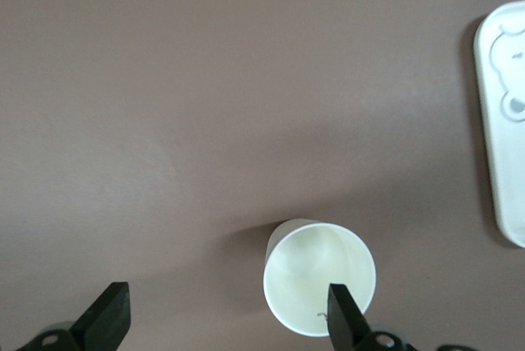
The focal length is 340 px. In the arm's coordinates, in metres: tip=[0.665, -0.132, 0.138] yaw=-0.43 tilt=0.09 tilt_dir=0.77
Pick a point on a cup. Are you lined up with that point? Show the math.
Cup: pixel (311, 273)
Going straight down, the gripper lands at: (233, 241)
Error right in the picture ≈ 0.070 m
Error up in the picture ≈ -0.031 m
Picture right, in the arm's axes = (cos(yaw), sin(yaw)) = (cos(-0.43), sin(-0.43)) = (0.909, -0.417)
Picture up, in the arm's axes = (-sin(yaw), cos(yaw)) = (0.417, 0.909)
Move = error right * picture right + error up * picture up = 0.070 * (0.909, -0.417) + (-0.031) * (0.417, 0.909) = (0.051, -0.057) m
Target = tip + move = (0.665, -0.132) + (0.051, -0.057) = (0.716, -0.189) m
Distance to move = sqrt(0.051^2 + (-0.057)^2) = 0.076 m
Lined up (within 0.02 m)? 0.076 >= 0.02, so no
